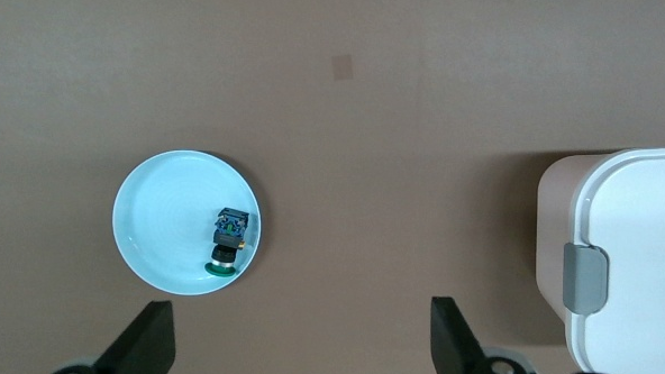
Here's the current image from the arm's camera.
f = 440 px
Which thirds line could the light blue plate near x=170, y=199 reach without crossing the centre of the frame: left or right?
left

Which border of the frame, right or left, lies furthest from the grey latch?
left

